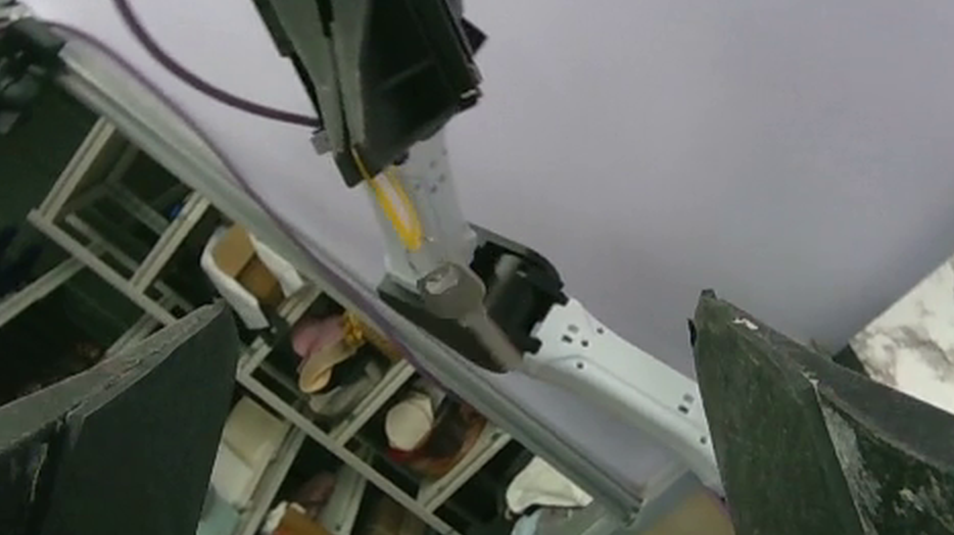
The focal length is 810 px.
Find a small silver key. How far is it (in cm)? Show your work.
Location: (452, 286)
Opposite edges: (430, 274), (512, 342)
Size in pixels = √((512 - 430)² + (342 - 274)²) = 107 px
Real size ≈ 8.3 cm
Depth = focal length × real size / size in pixels = 810 × 8.3 / 107 = 62.8 cm
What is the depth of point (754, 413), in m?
0.116
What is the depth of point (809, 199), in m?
0.857
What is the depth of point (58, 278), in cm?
260.1
